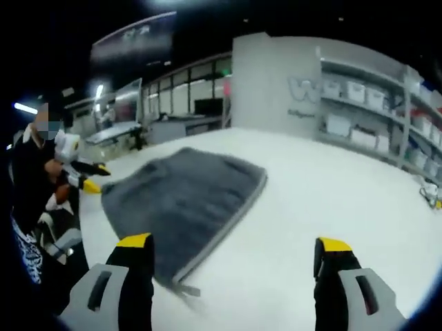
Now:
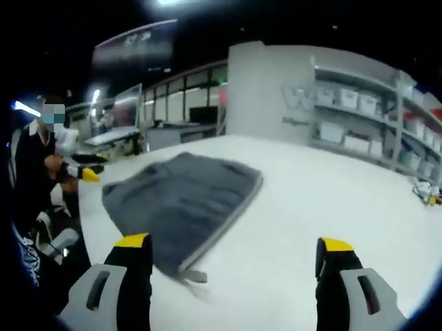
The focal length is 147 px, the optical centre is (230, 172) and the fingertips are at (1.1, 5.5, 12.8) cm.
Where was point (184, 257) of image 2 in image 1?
[178, 267]
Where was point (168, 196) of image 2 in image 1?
[167, 196]
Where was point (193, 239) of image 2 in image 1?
[189, 247]
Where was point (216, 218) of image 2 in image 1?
[215, 223]
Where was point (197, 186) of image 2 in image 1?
[197, 186]
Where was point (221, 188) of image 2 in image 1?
[221, 188]
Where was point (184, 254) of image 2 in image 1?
[178, 264]
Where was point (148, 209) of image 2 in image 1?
[146, 211]
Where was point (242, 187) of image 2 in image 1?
[244, 186]
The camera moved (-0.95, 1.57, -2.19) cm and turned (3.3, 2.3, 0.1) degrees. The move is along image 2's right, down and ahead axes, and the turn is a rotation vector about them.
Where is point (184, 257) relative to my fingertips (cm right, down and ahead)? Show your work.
Match in image 1: (178, 267)
Lens distortion: too large to triangulate
Depth: about 15.7 cm
Right of the camera: about -5.8 cm
Down from the camera: about 10.8 cm
Offset = (right, down, depth) - fingertips = (-5.8, 10.8, 15.7) - (1.1, 5.5, 12.8) = (-6.9, 5.3, 2.9) cm
Would the fingertips close on that exact spot? no
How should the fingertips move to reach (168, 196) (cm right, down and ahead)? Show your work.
Match in image 1: (167, 196)
Lens distortion: small
Without the rotation = (167, 196) rotated by (-3.3, -2.3, -0.1) degrees = (159, 205)
Shift in x = 159 - 168 = -9 px, too small to triangulate
Depth: about 29.3 cm
Right of the camera: about -13.1 cm
Down from the camera: about 5.2 cm
Offset = (right, down, depth) - fingertips = (-13.1, 5.2, 29.3) - (1.1, 5.5, 12.8) = (-14.2, -0.3, 16.5) cm
Would the fingertips close on that exact spot? no
